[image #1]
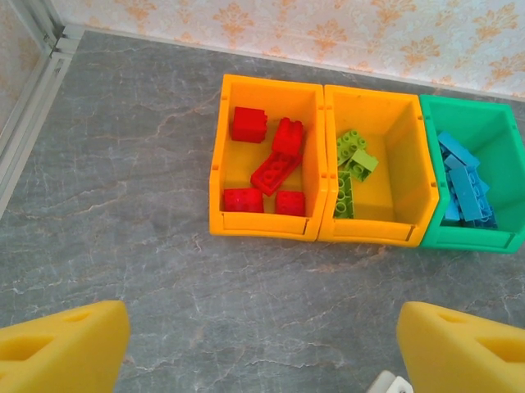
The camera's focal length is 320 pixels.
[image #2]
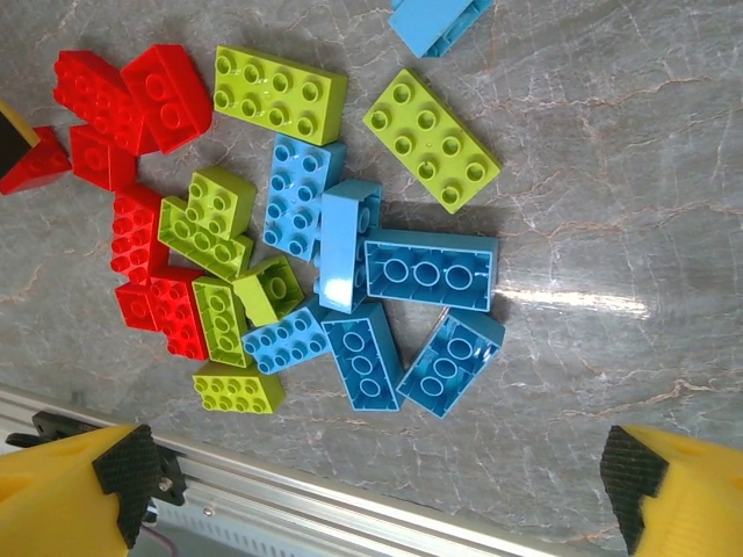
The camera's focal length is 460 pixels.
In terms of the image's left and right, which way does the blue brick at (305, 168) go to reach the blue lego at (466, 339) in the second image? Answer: Right.
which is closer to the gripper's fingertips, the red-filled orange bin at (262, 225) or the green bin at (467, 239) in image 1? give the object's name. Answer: The red-filled orange bin.
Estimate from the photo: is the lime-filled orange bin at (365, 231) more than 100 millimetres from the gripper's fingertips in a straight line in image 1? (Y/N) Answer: Y.
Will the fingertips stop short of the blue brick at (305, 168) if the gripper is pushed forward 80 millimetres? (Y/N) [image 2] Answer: Y.
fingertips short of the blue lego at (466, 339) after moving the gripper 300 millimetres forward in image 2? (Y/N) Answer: N.
